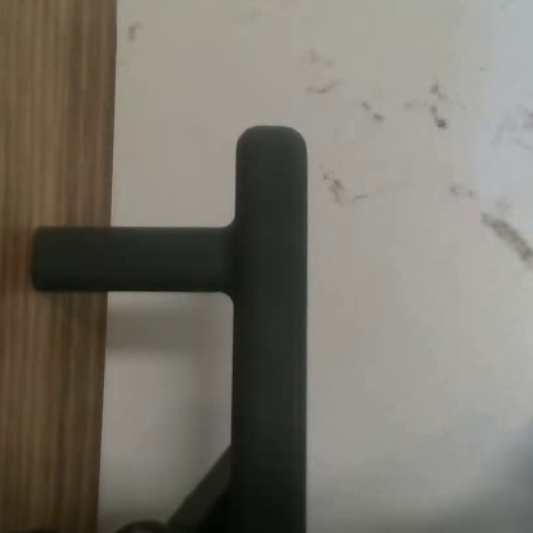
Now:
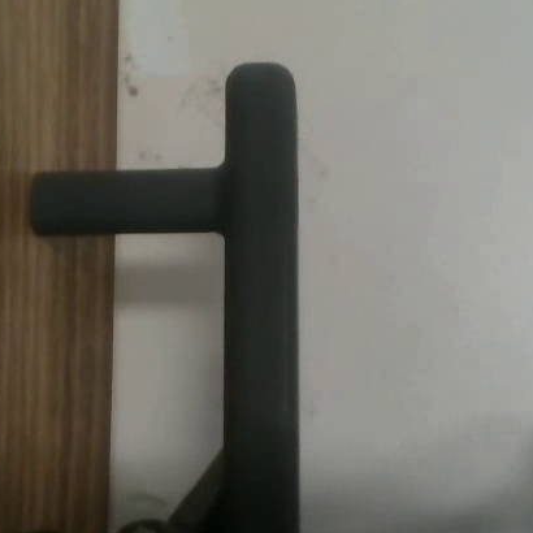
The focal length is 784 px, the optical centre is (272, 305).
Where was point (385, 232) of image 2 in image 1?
out of view
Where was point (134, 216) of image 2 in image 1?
moved
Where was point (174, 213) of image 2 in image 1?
moved
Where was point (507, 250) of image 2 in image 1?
out of view
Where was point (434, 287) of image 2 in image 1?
out of view
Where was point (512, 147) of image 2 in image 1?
out of view
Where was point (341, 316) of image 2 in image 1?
out of view
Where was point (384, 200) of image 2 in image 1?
out of view
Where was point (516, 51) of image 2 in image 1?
out of view
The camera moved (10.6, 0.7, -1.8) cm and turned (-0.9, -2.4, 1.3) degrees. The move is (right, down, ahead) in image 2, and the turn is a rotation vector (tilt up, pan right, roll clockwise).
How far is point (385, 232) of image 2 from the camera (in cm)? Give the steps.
Same point in image 1: out of view, so can't triangulate
Depth by eye ≈ 22.5 cm
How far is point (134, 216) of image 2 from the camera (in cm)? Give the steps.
Same point in image 1: it moved, so can't triangulate
Depth by eye ≈ 15.4 cm
